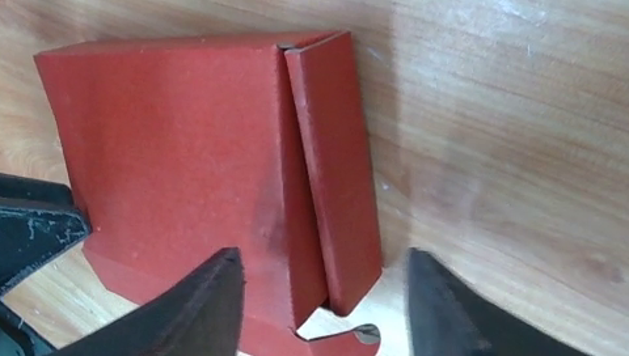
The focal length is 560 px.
What's the depth to point column 143, row 72?

169 mm.

At what distance from the camera does point column 125, row 142 appear?

187 mm.

Would you say point column 472, row 118 lies more than 300 mm from where the camera is? Answer yes or no.

No.

